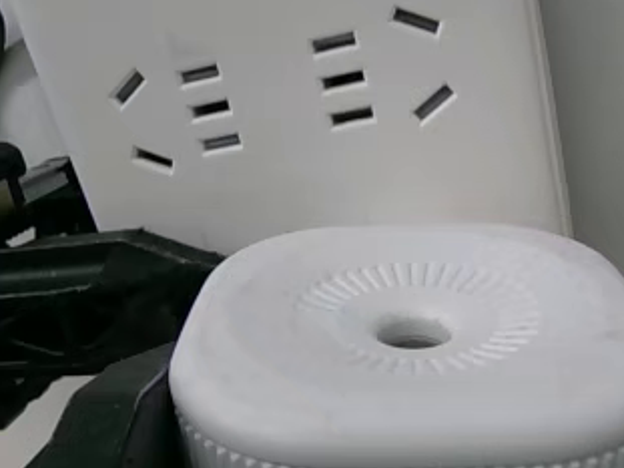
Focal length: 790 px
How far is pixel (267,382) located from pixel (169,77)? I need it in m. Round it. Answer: 0.07
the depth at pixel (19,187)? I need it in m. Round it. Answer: 0.19
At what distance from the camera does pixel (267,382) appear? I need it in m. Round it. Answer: 0.08
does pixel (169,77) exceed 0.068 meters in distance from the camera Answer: Yes
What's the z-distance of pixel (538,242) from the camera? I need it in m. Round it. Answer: 0.11
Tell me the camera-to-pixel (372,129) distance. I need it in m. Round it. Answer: 0.13
